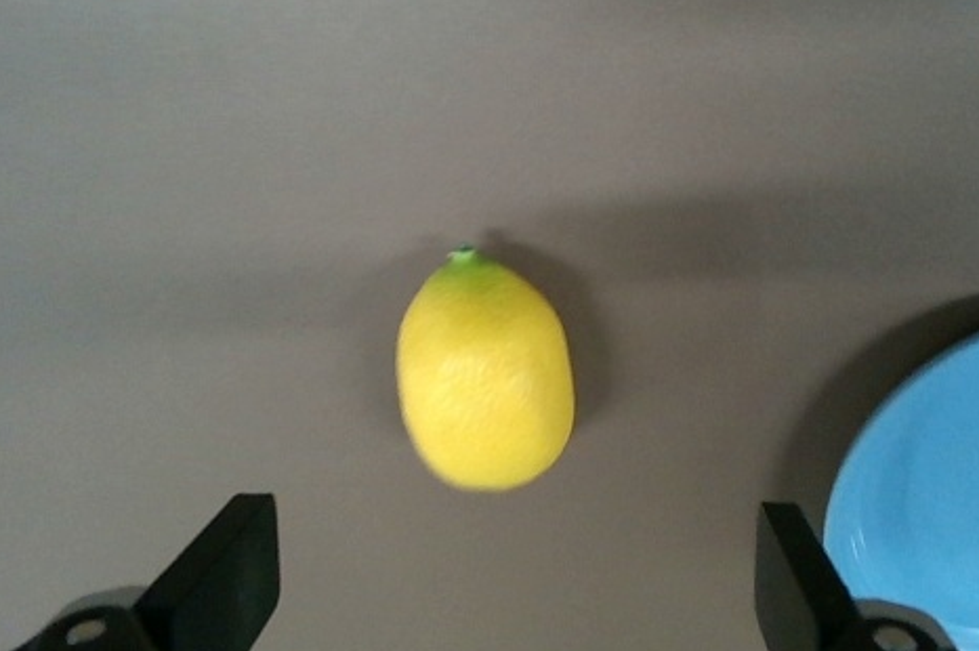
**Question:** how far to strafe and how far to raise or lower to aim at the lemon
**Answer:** Left: 17 mm, up: 7 mm

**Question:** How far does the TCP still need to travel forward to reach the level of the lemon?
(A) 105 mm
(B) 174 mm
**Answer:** A

